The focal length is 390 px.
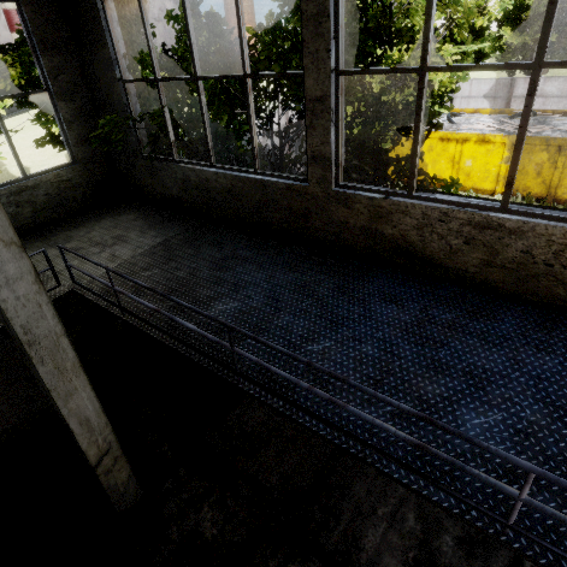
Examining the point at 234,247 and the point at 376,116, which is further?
the point at 376,116

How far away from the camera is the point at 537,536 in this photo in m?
2.34

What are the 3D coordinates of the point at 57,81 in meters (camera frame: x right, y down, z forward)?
(-3.95, -3.53, 6.30)

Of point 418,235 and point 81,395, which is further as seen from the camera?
point 81,395

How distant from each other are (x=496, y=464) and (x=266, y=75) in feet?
15.0

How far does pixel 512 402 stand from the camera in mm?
3226

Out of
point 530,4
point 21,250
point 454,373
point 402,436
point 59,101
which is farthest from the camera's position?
point 530,4

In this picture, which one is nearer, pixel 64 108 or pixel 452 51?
pixel 64 108

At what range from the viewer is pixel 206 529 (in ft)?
20.9

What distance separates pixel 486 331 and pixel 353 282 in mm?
1491

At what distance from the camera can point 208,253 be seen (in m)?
5.62

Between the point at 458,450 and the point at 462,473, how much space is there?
171 mm

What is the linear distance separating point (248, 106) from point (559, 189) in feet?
50.9

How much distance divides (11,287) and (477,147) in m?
17.7

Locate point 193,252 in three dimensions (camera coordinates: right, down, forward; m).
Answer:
(-1.37, -0.48, 5.69)

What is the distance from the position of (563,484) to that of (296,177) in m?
4.15

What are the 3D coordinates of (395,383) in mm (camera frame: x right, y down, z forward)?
(953, 853, 3447)

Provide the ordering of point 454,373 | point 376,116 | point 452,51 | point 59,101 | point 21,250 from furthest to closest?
point 452,51
point 376,116
point 59,101
point 21,250
point 454,373

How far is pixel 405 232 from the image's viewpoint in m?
4.59

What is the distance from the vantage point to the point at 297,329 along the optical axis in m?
4.11

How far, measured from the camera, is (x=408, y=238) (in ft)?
15.1

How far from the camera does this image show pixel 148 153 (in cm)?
648

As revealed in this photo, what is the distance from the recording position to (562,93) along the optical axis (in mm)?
19733
